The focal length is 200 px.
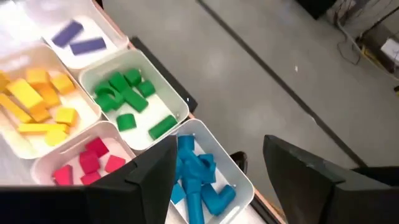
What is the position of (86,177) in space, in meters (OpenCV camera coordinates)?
(-0.211, 0.122, 0.374)

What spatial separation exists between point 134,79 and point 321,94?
6.347 ft

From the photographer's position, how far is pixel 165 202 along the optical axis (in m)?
0.09

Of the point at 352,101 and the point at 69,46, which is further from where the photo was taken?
the point at 352,101

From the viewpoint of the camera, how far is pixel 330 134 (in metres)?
1.74

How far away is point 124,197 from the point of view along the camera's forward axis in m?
0.05

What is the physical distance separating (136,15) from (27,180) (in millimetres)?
1621

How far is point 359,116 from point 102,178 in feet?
7.97

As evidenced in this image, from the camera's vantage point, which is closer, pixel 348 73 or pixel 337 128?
pixel 337 128

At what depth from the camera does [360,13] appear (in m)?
2.27

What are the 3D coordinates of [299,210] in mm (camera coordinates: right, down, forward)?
(37, 36, 75)

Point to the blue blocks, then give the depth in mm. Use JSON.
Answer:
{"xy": [196, 177], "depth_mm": 415}

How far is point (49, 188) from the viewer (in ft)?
0.12

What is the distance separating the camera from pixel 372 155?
178.7cm

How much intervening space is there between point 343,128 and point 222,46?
1306mm

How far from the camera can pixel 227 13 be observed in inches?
78.13

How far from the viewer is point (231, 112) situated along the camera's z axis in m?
1.55

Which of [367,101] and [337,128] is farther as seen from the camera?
[367,101]
